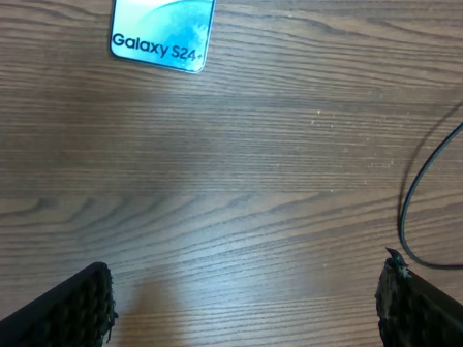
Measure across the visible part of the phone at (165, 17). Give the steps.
Actual size: about 7.5 cm
Endpoints: (112, 8), (211, 25)
Size in pixels = sqrt((211 - 112)^2 + (25 - 8)^2) = 100 px
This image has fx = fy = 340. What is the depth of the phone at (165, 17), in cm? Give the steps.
Distance from the camera = focal length * actual size / size in pixels = 340 * 7.5 / 100 = 25.5 cm
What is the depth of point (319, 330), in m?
0.378
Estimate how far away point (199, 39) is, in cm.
26.7
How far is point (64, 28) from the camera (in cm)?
25.5
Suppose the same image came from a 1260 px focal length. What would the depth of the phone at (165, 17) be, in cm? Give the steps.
Distance from the camera = focal length * actual size / size in pixels = 1260 * 7.5 / 100 = 94.5 cm
